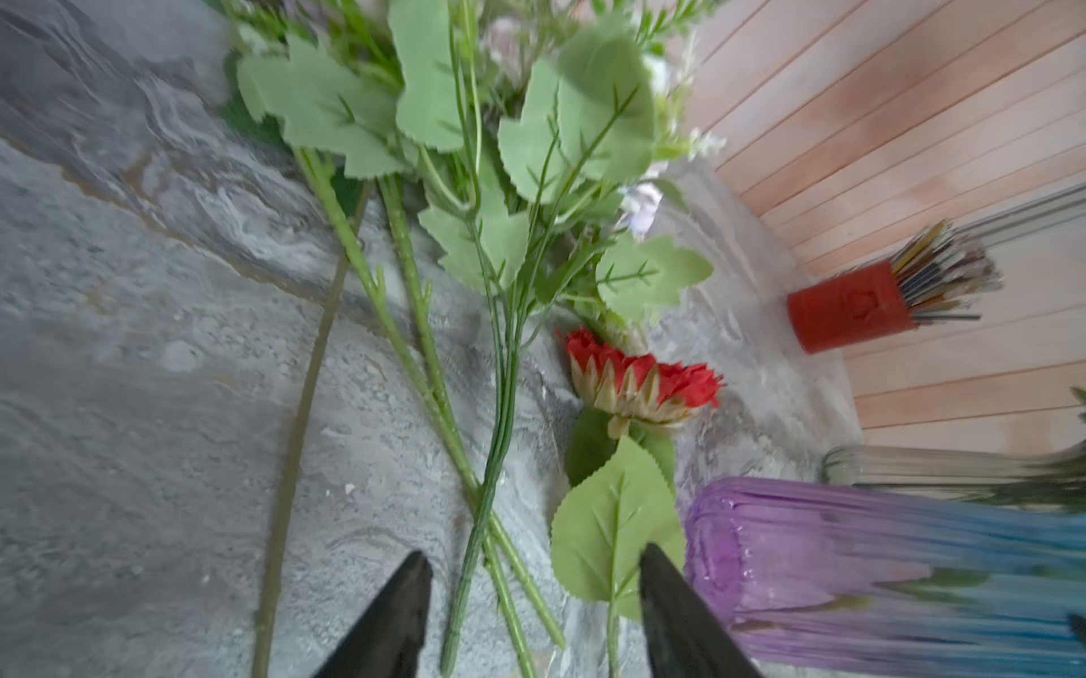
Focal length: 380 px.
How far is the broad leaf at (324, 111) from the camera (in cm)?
13.8
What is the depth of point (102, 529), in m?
0.11
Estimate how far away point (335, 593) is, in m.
0.14
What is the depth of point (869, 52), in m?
0.42
